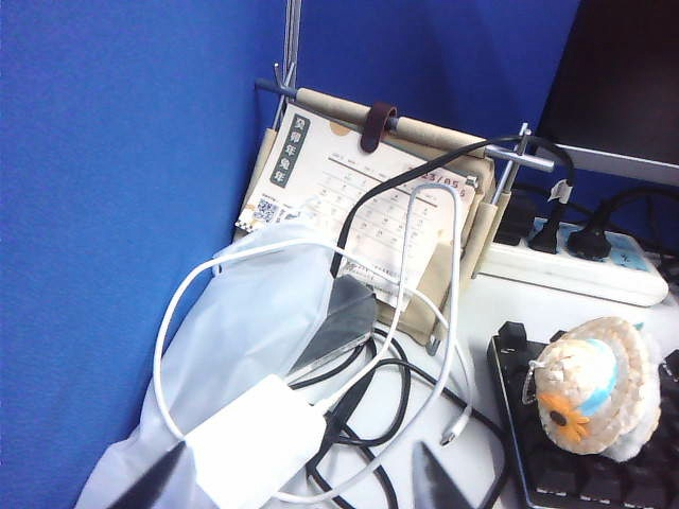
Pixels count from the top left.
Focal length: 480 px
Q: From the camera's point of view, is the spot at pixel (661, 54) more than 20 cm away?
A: Yes.
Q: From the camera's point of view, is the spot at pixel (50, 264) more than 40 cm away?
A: No.
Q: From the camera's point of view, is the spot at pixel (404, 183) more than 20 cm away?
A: Yes.
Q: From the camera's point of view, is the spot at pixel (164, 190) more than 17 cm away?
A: Yes.
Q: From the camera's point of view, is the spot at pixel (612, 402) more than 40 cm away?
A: No.
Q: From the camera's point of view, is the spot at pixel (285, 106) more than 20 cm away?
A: Yes.
